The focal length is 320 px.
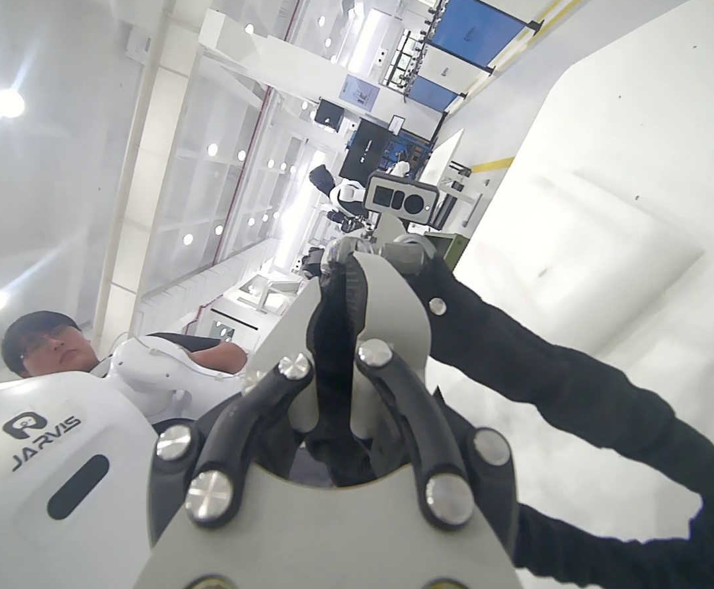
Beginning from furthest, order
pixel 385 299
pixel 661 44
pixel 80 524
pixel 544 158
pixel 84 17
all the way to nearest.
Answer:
pixel 84 17
pixel 544 158
pixel 661 44
pixel 80 524
pixel 385 299

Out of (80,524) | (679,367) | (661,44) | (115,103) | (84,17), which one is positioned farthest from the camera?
(115,103)

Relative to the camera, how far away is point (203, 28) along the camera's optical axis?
3208 millimetres

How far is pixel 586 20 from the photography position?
86.54 inches

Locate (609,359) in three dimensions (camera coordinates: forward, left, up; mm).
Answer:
(280, -218, -56)

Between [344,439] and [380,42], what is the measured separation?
672.8 centimetres

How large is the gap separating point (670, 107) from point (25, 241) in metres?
4.424

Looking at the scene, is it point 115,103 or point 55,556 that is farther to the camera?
point 115,103

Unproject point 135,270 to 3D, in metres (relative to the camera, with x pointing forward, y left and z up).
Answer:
(3.813, 2.851, 0.304)

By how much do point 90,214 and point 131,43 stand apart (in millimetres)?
1932

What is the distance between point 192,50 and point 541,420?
460.6 centimetres

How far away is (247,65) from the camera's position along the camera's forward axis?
151.77 inches

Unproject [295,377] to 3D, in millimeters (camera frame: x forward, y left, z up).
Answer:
(79, 15, -21)

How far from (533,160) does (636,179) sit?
26.0 centimetres

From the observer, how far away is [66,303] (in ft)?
11.464

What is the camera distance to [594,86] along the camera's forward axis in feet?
1.508

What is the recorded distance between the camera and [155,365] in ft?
1.614

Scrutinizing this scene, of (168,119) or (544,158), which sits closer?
(544,158)

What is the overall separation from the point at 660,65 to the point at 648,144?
0.376 feet

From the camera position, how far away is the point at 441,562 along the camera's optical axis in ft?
0.168

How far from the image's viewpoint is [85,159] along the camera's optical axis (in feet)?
9.921

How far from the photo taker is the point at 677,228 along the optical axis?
0.862 ft
